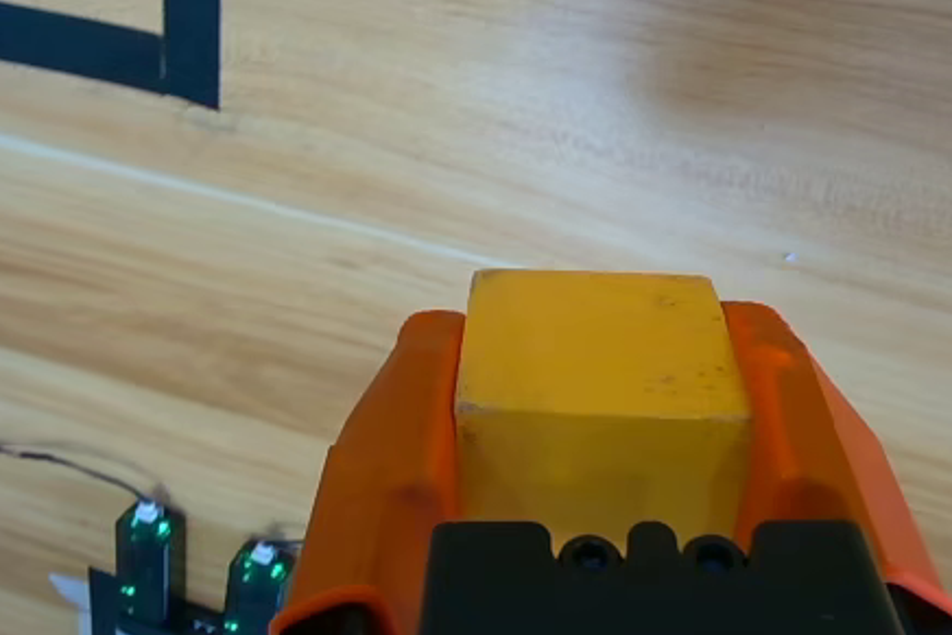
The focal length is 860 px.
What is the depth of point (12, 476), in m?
0.372
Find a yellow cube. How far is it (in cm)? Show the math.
Location: (601, 406)
Edges: (455, 409), (747, 409)
Apparent span = 747 - 455 = 292 px
Actual span ~ 4.0 cm
Distance = focal length * actual span / apparent span = 860 * 4.0 / 292 = 11.8 cm
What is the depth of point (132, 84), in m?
0.280
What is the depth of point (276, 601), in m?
0.347
